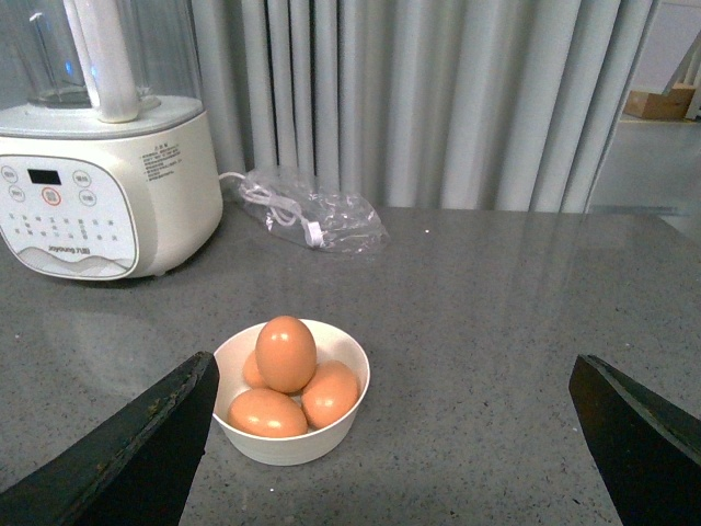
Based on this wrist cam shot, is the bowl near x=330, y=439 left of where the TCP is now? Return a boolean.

true

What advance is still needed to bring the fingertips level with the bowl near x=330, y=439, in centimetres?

~11.5 cm

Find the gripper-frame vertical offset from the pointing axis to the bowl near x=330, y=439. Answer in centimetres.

down: 17.1 cm

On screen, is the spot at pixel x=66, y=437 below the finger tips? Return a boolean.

true

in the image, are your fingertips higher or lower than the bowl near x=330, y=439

higher

